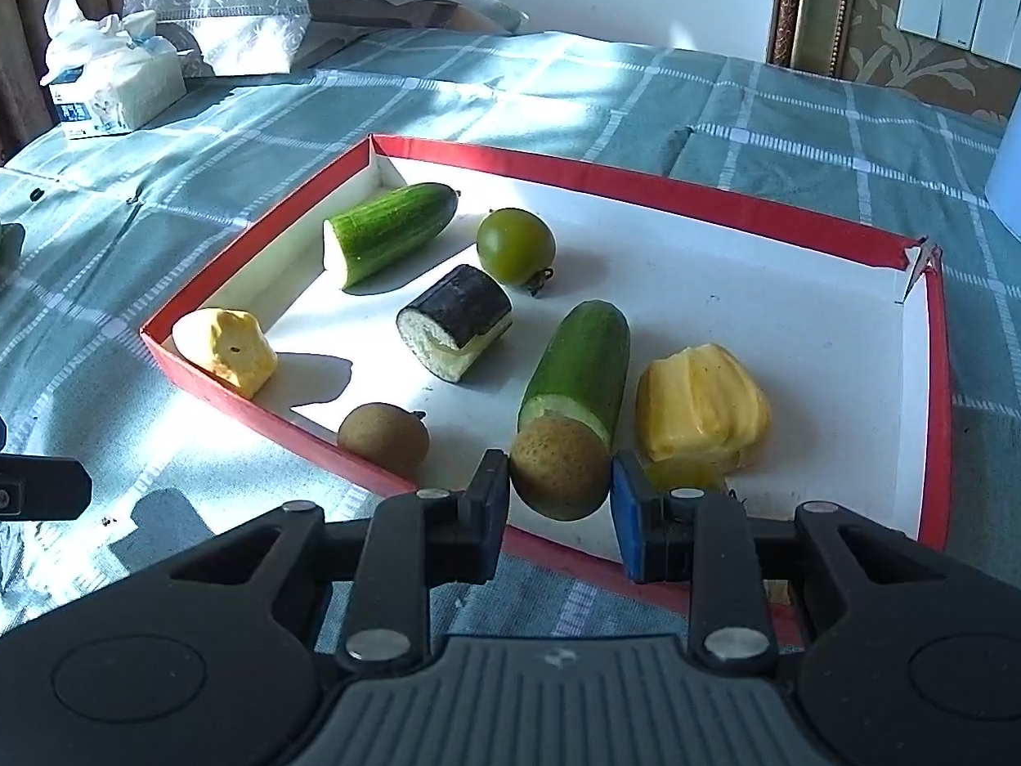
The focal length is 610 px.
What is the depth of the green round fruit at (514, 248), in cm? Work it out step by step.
Real size: about 3.7 cm
Endpoints: (476, 235), (553, 261)
Size in pixels = sqrt((553 - 476)^2 + (261 - 235)^2) = 81 px
Distance from the camera = focal length * real size / size in pixels = 610 * 3.7 / 81 = 27.9 cm
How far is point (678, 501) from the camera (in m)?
0.10
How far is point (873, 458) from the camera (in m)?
0.21
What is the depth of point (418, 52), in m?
0.55
